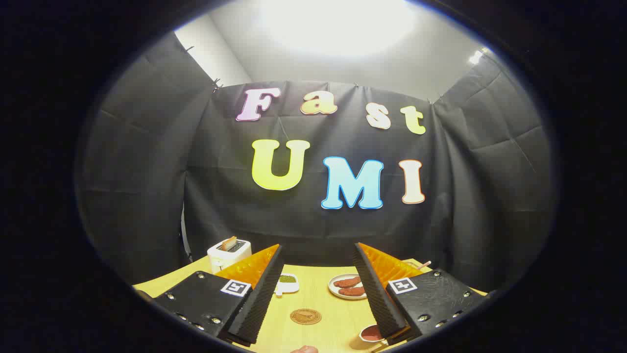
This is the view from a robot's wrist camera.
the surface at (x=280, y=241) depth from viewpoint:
0.74 meters
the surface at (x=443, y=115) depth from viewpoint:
0.86 meters
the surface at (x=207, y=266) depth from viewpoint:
0.48 meters
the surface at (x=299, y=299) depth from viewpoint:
0.40 meters
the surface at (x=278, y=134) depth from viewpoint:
0.83 meters
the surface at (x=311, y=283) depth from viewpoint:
0.52 meters
